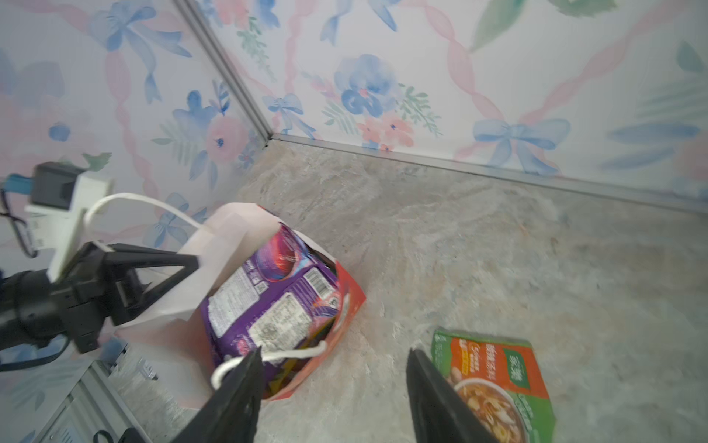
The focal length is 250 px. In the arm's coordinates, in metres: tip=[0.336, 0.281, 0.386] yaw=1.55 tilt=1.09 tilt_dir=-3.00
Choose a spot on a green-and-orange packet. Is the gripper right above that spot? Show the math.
Green-and-orange packet: at (488, 366)
Going straight down, the gripper lands at: (401, 393)
Error right in the picture ≈ 0.128 m
Error up in the picture ≈ 0.029 m
Picture right, in the arm's axes = (cos(yaw), sin(yaw)) = (cos(1.55), sin(1.55)) = (0.021, 1.000)
Picture up, in the arm's axes = (-sin(yaw), cos(yaw)) = (-1.000, 0.021)
Move = error right · picture right + error up · picture up = 0.128 · (0.021, 1.000) + 0.029 · (-1.000, 0.021) = (-0.026, 0.129) m
Target = tip + move = (0.336, 0.281) + (-0.026, 0.129) = (0.310, 0.410) m
Distance to move = √((-0.026)² + 0.129²) = 0.132 m
Lined up (within 0.02 m)? 0.132 ≥ 0.02, so no
